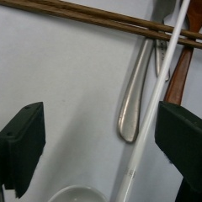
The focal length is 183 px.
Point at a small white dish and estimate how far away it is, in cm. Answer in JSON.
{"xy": [77, 193], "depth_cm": 12.3}
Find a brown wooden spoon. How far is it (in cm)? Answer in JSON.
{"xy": [183, 63], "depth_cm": 16.9}
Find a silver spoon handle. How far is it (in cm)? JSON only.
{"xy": [135, 97], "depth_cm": 15.8}
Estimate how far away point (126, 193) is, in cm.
13.9
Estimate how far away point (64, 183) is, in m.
0.138
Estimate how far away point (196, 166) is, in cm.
7.1
